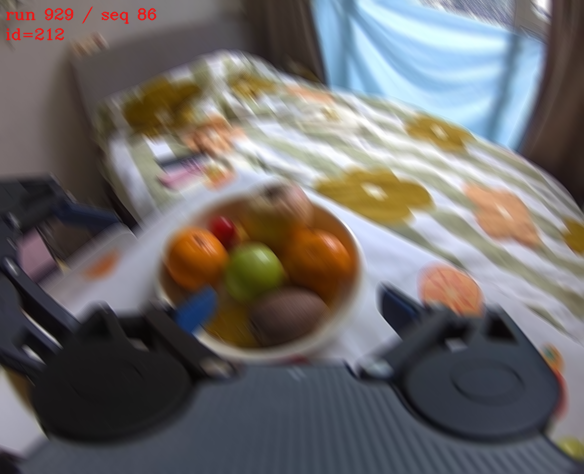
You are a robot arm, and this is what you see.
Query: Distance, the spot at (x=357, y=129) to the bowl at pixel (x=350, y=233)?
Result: 772mm.
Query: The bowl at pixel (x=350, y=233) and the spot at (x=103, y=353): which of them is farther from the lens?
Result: The bowl at pixel (x=350, y=233).
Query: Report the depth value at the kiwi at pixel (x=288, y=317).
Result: 203mm.
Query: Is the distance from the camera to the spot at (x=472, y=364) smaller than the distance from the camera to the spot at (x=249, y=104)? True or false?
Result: True.
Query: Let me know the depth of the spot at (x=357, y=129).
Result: 937mm.
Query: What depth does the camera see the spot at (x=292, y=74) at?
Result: 1475mm.
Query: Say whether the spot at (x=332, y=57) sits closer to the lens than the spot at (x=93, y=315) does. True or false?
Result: False.
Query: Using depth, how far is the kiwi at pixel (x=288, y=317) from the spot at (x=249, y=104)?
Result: 1018mm.
